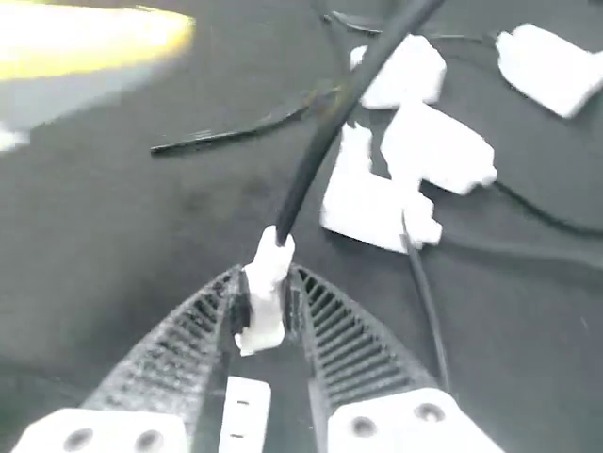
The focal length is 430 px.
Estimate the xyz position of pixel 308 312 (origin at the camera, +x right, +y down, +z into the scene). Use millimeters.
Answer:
(3, 24, 110)

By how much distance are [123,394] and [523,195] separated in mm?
225

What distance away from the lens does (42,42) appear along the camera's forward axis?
10.3 centimetres

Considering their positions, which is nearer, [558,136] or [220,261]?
[220,261]

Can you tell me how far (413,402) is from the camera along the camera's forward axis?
0.079m

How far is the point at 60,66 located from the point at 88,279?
0.130m

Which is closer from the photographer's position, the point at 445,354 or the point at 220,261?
the point at 445,354

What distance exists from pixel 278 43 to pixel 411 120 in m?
0.131

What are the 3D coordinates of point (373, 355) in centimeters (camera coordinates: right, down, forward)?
(1.7, 2.9, 9.3)

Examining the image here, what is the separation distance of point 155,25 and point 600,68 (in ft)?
0.889

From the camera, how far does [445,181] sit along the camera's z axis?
0.231 metres

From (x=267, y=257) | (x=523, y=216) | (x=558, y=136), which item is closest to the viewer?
(x=267, y=257)

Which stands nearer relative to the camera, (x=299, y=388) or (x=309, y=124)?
(x=299, y=388)

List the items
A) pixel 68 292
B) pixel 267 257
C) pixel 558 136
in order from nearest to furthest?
pixel 267 257 < pixel 68 292 < pixel 558 136

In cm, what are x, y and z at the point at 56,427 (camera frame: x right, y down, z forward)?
(-4.0, 3.5, 7.2)

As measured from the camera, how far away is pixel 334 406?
81 millimetres

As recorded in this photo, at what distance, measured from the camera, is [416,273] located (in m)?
0.209

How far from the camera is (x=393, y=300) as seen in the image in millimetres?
205

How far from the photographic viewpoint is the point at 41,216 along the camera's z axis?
0.226 metres

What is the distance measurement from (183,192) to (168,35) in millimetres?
112

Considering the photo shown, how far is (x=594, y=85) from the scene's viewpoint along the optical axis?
0.874 feet

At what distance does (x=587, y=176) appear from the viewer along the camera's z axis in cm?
24.6

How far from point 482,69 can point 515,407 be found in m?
0.214
